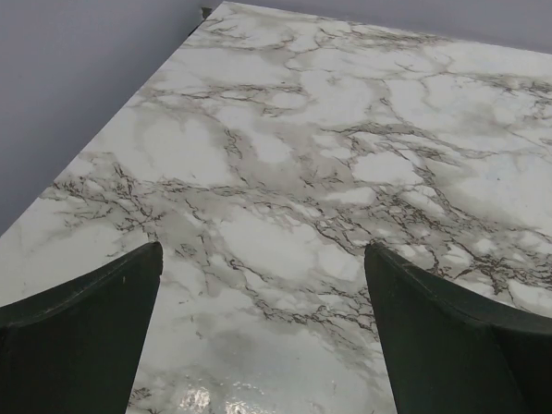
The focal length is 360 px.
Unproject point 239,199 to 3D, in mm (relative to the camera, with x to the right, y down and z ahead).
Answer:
(-29, -6, 294)

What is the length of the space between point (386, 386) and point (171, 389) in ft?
0.41

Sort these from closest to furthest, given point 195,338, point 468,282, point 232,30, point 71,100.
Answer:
point 195,338
point 468,282
point 71,100
point 232,30

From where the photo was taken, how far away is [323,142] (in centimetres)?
33.3

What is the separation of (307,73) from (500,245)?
0.26 metres

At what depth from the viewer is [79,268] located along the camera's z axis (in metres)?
0.26

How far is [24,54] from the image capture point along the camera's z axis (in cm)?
29.4

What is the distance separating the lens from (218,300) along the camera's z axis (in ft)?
0.80

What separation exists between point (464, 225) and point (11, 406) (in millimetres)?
287

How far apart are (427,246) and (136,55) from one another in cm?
37.8

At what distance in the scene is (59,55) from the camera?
1.068ft

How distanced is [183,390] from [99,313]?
0.14 meters

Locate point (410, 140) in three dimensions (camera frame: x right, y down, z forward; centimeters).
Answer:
(12.4, -6.2, 33.5)

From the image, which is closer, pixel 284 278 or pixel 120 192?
pixel 284 278

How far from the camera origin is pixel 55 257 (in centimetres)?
26.4

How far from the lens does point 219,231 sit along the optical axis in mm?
276

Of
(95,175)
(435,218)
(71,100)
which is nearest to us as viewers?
(435,218)

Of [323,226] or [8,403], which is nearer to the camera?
[8,403]

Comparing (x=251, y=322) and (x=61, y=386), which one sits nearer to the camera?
(x=61, y=386)

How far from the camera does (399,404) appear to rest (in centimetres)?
11.0

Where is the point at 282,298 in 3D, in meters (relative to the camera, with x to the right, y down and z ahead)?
(0.004, 0.062, 0.243)

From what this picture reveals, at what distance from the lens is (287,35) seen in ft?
1.48

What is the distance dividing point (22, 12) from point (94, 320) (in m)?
0.30
